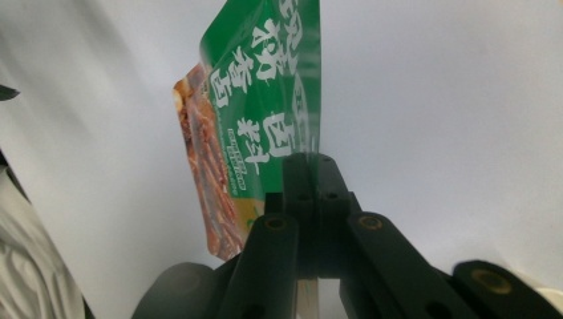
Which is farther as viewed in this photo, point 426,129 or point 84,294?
point 84,294

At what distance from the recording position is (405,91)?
0.243 m

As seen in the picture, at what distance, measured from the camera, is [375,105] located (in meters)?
0.247

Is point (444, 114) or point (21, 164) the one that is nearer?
point (444, 114)

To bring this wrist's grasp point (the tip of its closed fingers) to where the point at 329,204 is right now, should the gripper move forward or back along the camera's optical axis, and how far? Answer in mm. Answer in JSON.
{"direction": "back", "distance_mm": 30}

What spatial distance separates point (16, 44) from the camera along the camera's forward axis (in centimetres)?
28.3

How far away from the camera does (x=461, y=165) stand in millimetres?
243

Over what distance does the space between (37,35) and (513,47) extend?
0.427m

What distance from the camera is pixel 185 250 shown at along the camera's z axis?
0.911 ft

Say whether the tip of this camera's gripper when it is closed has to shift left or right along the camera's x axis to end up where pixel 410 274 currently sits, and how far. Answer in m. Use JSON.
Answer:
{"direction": "right", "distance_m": 0.016}

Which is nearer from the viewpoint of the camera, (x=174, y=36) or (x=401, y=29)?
(x=401, y=29)

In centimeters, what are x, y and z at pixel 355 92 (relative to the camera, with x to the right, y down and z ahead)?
(6.4, -5.8, 24.7)

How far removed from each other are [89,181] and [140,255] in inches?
3.51

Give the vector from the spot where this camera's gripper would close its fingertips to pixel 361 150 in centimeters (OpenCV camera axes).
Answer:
(6.2, -1.6, 13.9)

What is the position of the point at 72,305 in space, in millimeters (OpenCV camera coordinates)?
(-284, 197, 390)

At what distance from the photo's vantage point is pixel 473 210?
0.806 feet

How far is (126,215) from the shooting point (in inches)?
11.10

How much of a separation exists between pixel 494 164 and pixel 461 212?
4.8cm

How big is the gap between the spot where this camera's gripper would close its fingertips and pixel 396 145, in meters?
0.165

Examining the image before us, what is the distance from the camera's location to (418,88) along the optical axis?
0.241m

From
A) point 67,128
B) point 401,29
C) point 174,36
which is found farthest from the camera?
point 67,128

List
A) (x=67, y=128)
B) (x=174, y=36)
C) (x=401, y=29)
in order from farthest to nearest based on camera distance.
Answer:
(x=67, y=128) → (x=174, y=36) → (x=401, y=29)

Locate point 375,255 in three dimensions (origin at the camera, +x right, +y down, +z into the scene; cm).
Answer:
(2.0, 2.1, 6.2)

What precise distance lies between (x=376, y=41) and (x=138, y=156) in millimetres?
239

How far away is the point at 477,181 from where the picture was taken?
243 mm

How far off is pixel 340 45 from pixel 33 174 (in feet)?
1.072

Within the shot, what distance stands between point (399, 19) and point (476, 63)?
0.072 metres
